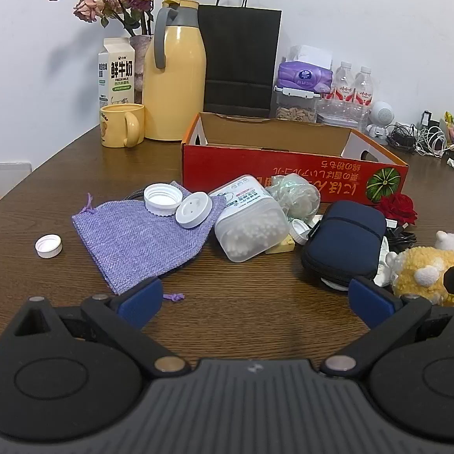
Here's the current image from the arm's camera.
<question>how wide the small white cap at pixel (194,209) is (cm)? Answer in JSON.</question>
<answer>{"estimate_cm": 4.0}</answer>
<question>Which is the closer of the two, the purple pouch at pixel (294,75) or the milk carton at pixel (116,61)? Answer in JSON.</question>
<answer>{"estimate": "milk carton"}</answer>
